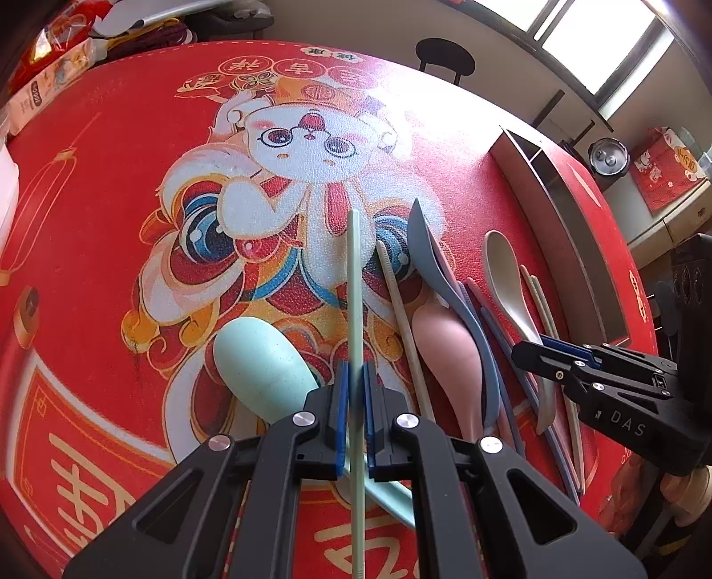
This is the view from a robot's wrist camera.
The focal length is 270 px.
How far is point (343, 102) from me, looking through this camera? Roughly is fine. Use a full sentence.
From the viewpoint of this photo, point (343, 102) is 9 inches away.

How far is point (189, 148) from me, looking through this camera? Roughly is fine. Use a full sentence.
From the viewpoint of this photo, point (189, 148) is 6 inches away.

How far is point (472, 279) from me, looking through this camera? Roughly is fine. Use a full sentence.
From the viewpoint of this photo, point (472, 279) is 7 inches away.

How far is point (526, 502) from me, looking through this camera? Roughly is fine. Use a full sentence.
From the viewpoint of this photo, point (526, 502) is 2 inches away.

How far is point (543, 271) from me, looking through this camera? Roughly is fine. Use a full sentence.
From the viewpoint of this photo, point (543, 271) is 9 inches away.

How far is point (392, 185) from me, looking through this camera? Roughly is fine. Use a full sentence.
From the viewpoint of this photo, point (392, 185) is 8 inches away.

